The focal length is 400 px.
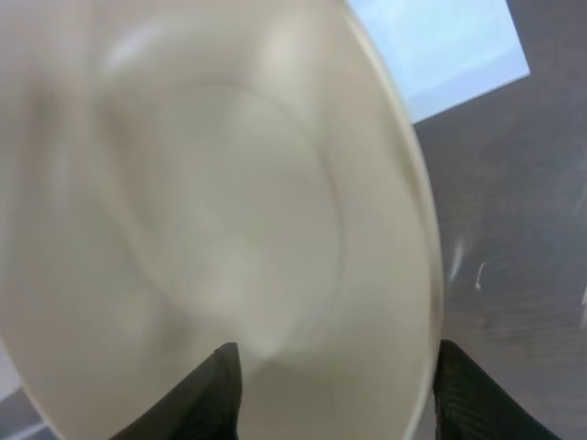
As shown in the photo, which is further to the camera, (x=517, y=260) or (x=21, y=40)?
(x=21, y=40)

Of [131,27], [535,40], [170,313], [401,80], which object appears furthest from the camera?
[170,313]

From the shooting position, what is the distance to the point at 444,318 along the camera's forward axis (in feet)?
0.452

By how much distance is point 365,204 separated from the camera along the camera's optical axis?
0.443 feet

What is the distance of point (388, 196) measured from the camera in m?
0.129

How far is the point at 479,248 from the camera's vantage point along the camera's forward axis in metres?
0.127

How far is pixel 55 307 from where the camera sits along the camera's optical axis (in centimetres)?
19.4

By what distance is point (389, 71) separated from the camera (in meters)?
0.129

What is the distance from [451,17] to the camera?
0.118 m

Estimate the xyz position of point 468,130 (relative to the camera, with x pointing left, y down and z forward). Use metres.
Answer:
(-0.056, -0.029, 0.122)

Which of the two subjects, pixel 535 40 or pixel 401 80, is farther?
pixel 401 80

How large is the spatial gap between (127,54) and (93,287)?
10.7 centimetres

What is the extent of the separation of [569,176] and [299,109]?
0.089m

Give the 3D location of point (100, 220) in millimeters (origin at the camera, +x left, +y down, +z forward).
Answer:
(90, 0, 195)

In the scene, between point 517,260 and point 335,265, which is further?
point 335,265

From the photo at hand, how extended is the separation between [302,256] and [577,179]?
94 mm

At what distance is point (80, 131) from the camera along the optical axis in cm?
18.7

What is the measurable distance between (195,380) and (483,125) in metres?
0.107

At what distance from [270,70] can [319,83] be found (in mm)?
20

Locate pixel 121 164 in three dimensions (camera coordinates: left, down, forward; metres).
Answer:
(0.077, -0.025, 0.187)

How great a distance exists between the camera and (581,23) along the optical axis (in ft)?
0.334

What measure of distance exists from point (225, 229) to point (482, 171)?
0.101 metres

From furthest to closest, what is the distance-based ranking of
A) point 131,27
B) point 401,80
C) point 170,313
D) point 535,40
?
point 170,313, point 131,27, point 401,80, point 535,40
